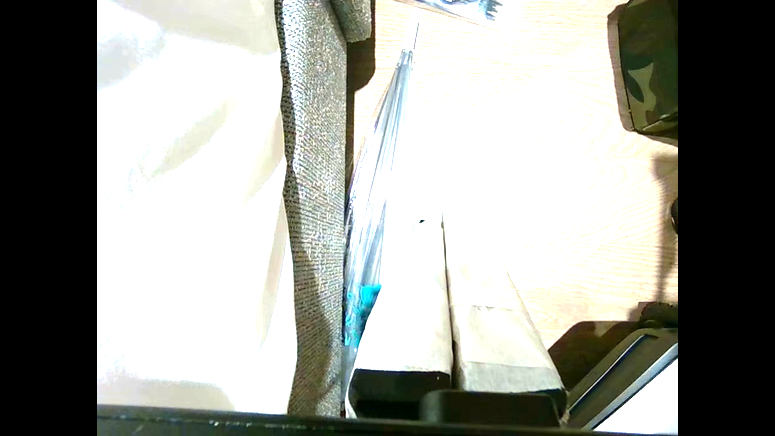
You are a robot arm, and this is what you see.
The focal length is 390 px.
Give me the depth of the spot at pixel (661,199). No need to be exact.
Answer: Roughly 22 inches.
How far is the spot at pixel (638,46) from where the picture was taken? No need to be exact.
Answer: Roughly 21 inches.
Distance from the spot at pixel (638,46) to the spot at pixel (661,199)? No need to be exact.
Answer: approx 9 inches
